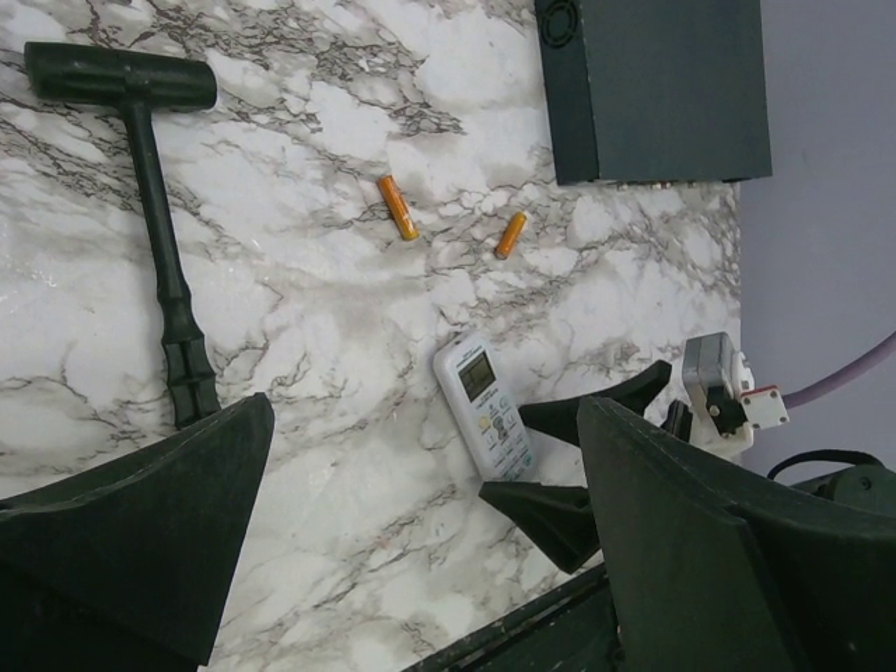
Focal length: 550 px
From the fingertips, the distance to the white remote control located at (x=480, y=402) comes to 25 centimeters.
